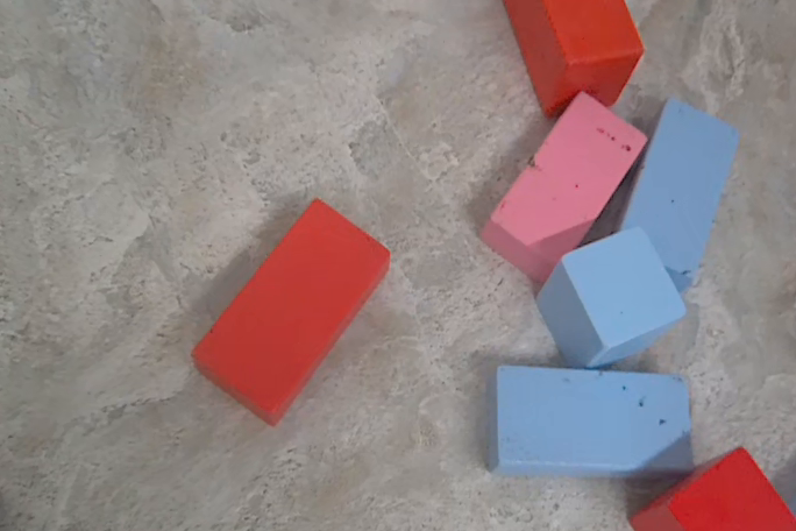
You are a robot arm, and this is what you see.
Measure the width of the blue cube at (608,301) from the image. Use cm. Answer: About 4 centimetres.
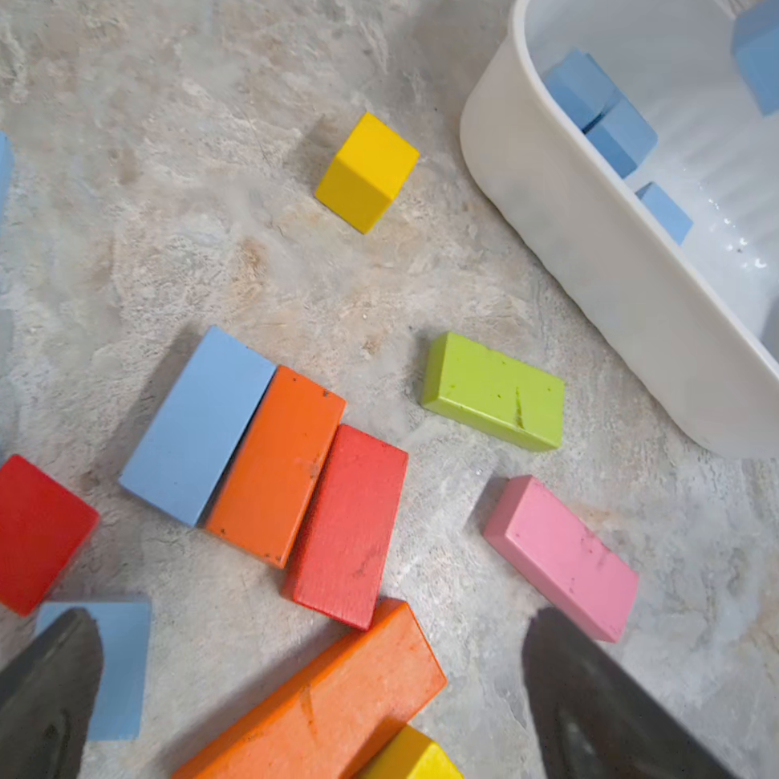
Measure the width of the orange block at (281,456) from the image. Use cm. Answer: About 3 centimetres.
